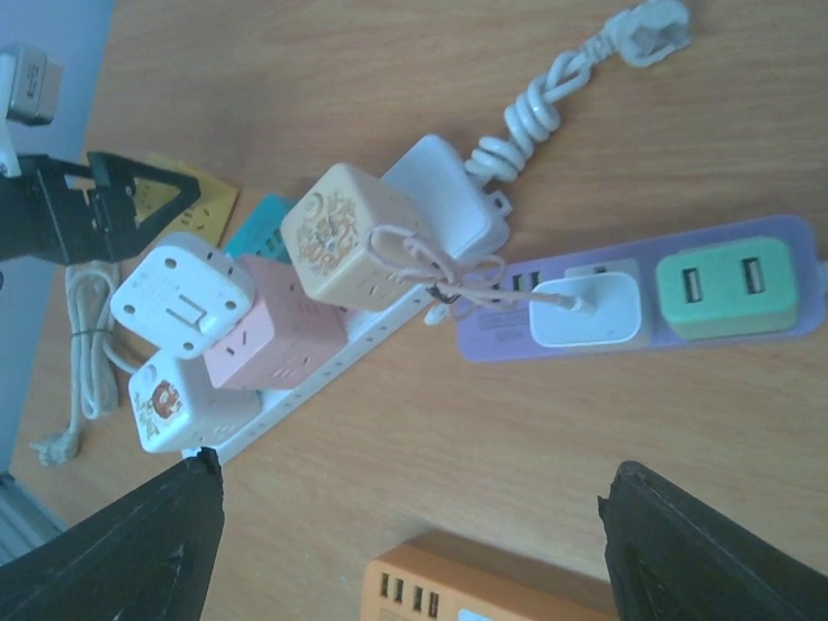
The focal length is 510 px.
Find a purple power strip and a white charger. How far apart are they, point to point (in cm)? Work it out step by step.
Purple power strip: pixel (489, 337), depth ≈ 26.3 cm
White charger: pixel (188, 294), depth ≈ 26.0 cm
Difference in the image plane ≈ 15.6 cm
Depth difference = 26.3 - 26.0 = 0.3 cm
Distance = sqrt(difference in the image plane^2 + depth difference^2) = sqrt(15.6^2 + 0.3^2) = 15.6 cm
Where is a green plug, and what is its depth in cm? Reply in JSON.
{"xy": [729, 290], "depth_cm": 16.8}
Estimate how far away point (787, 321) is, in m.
0.171
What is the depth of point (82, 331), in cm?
49.8
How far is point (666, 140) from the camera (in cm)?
25.7
